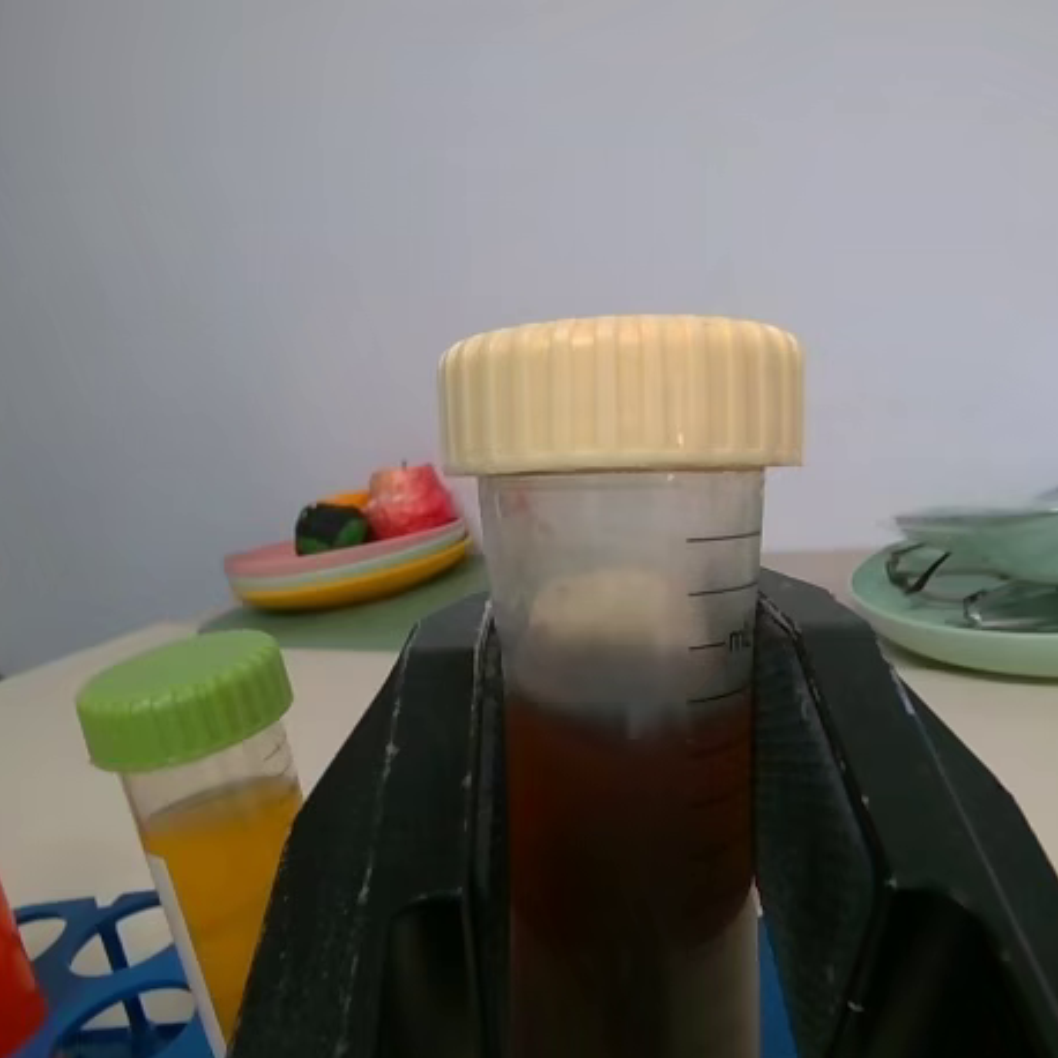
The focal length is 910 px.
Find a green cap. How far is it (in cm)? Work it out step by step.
Position in the image: (181, 703)
Opposite edges: (86, 733), (283, 668)
Apparent span = sqrt((283 - 86)^2 + (733 - 668)^2) = 207 px
True span: about 3.0 cm
Distance from the camera = focal length * true span / apparent span = 910 * 3.0 / 207 = 13.2 cm
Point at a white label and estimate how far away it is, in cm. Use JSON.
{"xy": [155, 865], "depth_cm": 14.7}
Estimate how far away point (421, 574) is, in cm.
68.7
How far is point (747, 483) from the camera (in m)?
0.079
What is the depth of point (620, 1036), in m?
0.085
